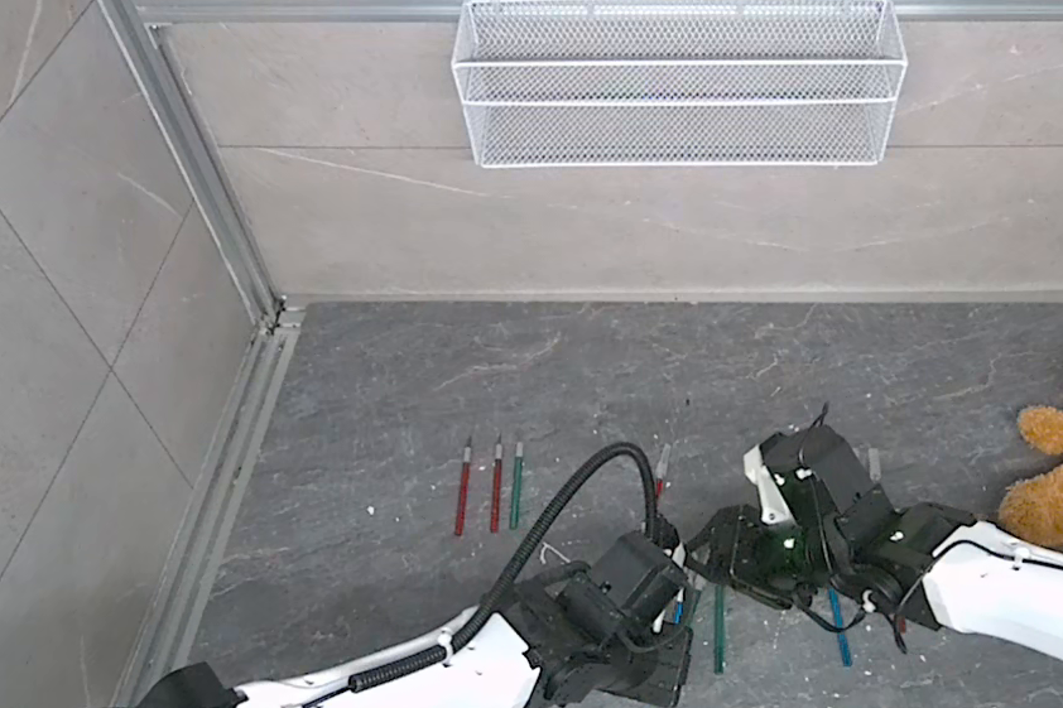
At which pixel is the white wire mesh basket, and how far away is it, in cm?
(537, 96), 89.6 cm
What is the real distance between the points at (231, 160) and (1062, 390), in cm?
104.8
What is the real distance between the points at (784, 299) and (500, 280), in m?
0.386
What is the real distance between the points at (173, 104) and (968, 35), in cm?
86.4
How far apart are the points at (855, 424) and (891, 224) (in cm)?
27.1
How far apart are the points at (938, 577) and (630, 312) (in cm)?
69.1
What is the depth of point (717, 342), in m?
1.194
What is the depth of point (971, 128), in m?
1.068
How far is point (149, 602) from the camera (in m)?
1.012
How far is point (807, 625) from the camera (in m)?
0.946
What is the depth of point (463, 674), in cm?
54.3
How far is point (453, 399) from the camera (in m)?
1.129
